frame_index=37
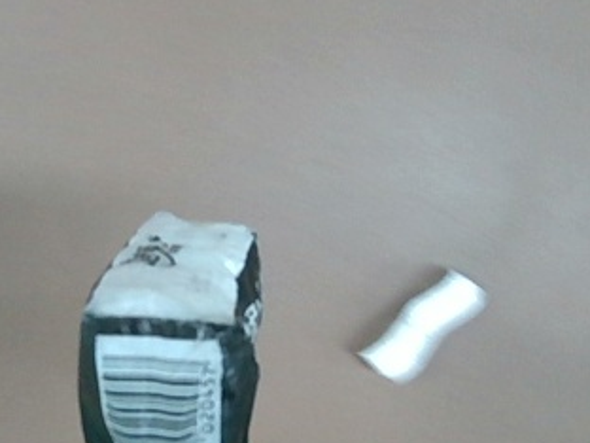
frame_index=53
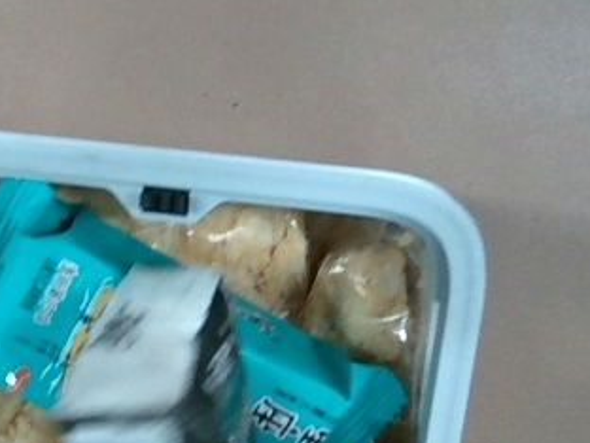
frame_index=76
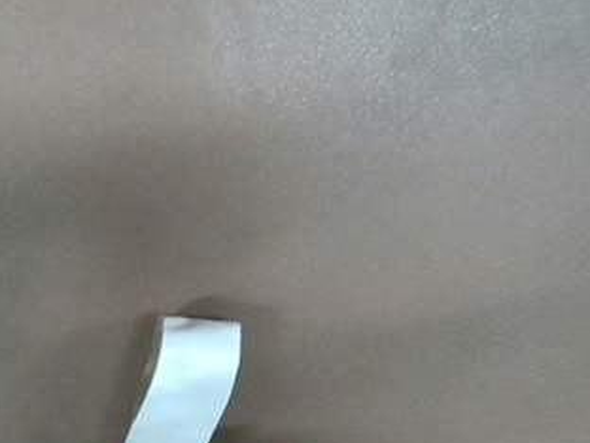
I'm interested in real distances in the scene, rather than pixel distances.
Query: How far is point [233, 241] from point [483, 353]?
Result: approximately 6.6 centimetres
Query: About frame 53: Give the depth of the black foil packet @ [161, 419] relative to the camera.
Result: approximately 12.3 centimetres
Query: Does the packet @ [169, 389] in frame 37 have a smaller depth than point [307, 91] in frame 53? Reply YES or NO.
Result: YES
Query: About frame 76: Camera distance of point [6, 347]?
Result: approximately 16.7 centimetres
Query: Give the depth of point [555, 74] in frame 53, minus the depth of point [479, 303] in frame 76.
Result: 10.5 centimetres
